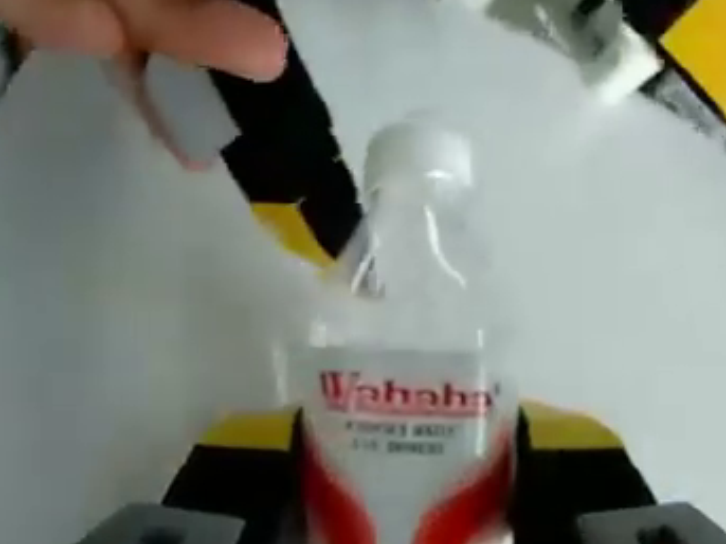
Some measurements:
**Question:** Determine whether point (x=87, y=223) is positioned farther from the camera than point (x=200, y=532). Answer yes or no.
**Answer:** Yes.

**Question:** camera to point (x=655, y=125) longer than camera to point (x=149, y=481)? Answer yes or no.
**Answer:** Yes.

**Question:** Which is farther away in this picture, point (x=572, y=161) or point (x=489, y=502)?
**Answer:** point (x=572, y=161)

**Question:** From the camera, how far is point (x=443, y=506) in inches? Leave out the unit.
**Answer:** 3.1

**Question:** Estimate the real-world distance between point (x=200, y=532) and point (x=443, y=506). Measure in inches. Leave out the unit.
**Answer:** 1.8

